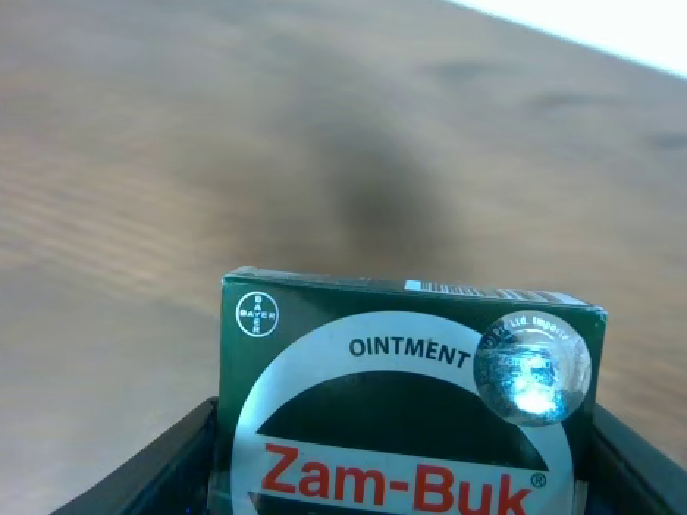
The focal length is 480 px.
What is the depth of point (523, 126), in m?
0.41
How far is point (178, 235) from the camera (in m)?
0.32
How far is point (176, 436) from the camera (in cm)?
7.5
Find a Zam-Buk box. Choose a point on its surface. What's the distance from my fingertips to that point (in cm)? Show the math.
Where the fingertips would meet: pixel (377, 421), depth ≈ 9.5 cm
Zam-Buk box: pixel (410, 388), depth ≈ 7.8 cm
Ahead = object depth - fingertip depth = 7.8 - 9.5 = -1.7 cm
Right of the fingertips ≈ 0.5 cm
Down from the fingertips ≈ -1.2 cm
Distance = √(ahead² + right² + down²) = √((-1.7)² + 0.5² + (-1.2)²) = 2.1 cm
